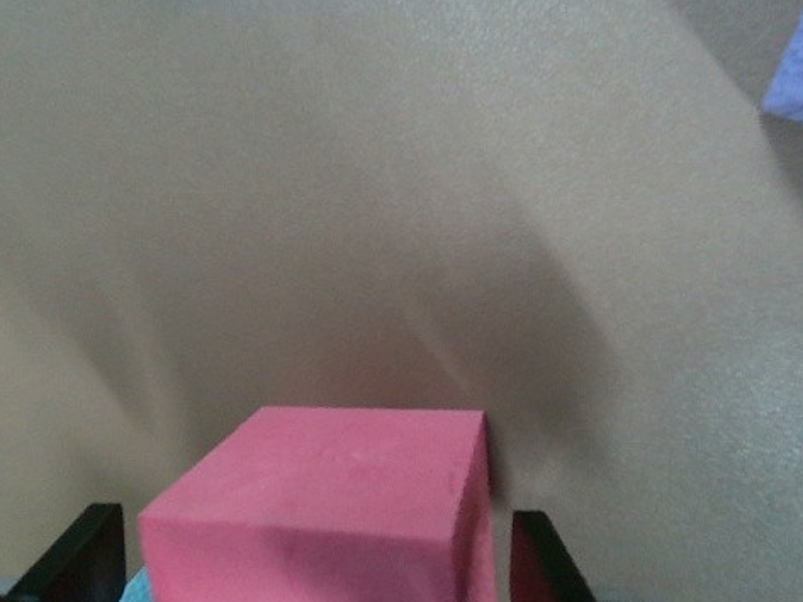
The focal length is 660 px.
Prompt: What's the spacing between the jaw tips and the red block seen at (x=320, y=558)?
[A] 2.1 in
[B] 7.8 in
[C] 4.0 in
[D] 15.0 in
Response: [A]

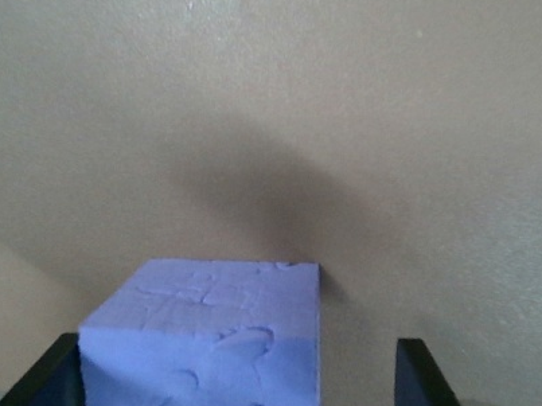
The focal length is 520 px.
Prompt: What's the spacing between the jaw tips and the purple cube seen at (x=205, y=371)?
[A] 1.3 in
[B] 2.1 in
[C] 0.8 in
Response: [A]

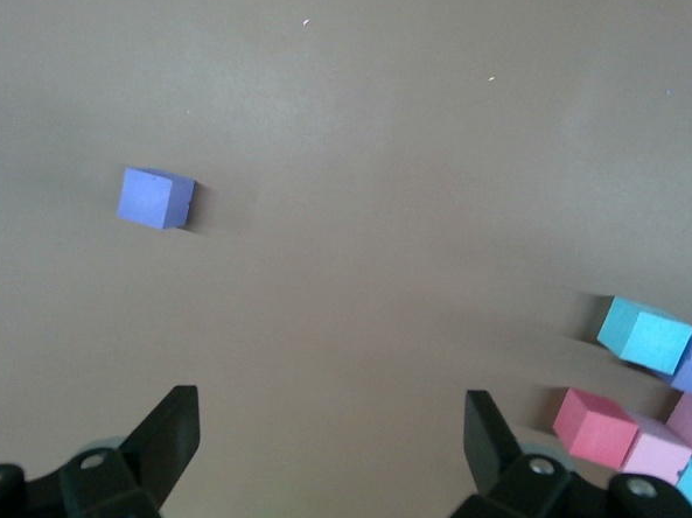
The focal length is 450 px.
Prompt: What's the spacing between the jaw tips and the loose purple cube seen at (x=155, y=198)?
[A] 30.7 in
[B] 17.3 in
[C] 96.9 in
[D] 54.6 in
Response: [B]

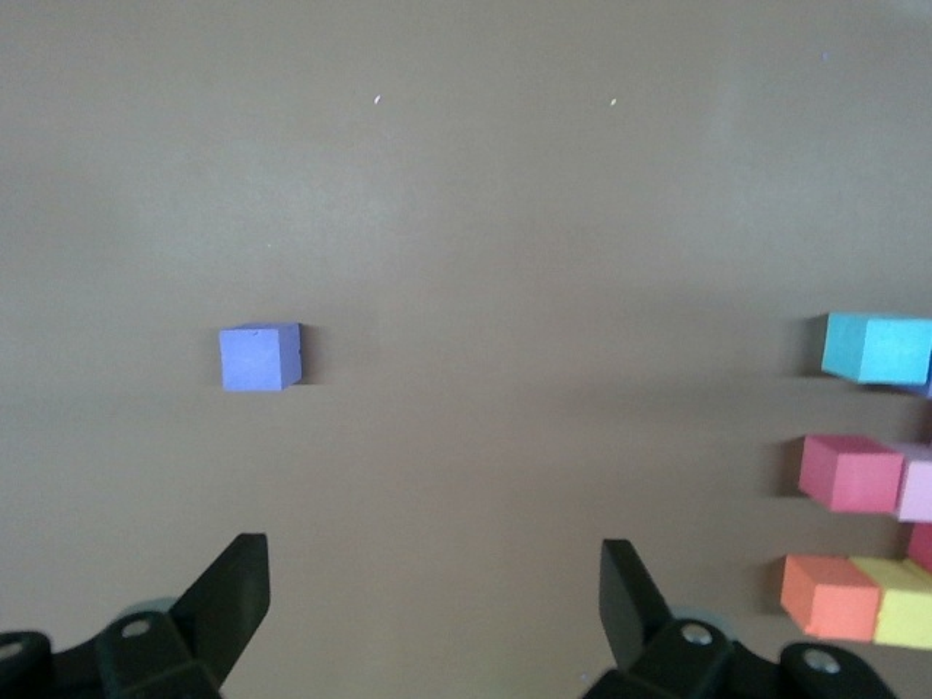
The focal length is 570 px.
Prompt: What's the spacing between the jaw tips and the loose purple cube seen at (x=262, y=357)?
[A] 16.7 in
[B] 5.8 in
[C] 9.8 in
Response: [A]

